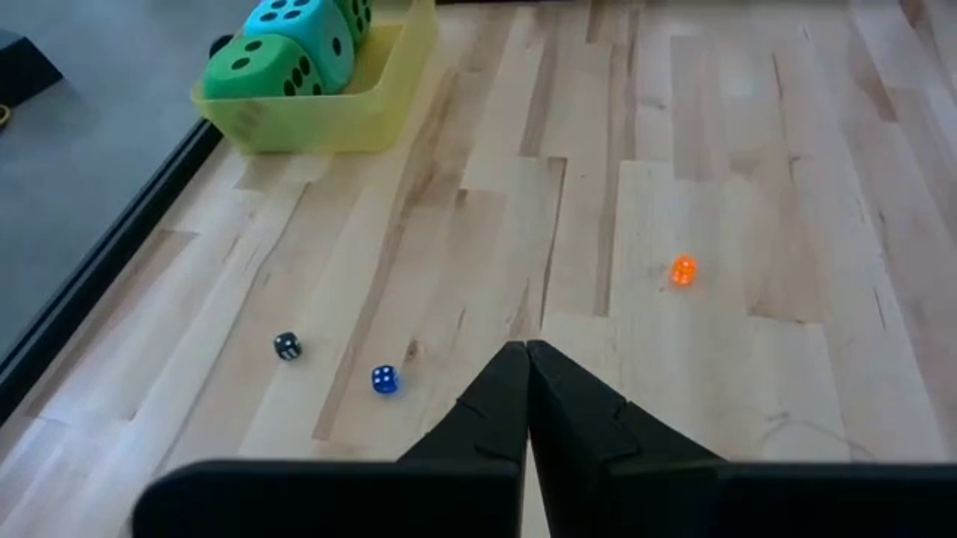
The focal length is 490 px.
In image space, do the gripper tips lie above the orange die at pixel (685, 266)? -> No.
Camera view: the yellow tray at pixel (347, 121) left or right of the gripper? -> It's left for the yellow tray at pixel (347, 121).
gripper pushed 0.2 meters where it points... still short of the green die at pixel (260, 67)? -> Yes.
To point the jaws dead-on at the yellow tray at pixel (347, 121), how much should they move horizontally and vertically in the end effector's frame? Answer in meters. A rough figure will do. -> Move the gripper 0.13 meters left and 0.04 meters up.
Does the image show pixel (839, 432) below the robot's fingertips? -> Yes.
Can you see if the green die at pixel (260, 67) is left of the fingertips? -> Yes.
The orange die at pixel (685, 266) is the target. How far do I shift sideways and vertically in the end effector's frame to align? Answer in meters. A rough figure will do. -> Aligning the claw with the orange die at pixel (685, 266) in the gripper's own frame takes 0.13 meters right and 0.05 meters down.
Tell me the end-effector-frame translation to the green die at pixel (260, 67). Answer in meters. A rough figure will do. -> In the end effector's frame, the offset from the fingertips to the green die at pixel (260, 67) is 0.20 meters left, 0.08 meters up and 0.36 meters forward.
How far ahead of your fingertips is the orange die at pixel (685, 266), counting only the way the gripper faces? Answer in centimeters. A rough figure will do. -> It's 21 centimeters.
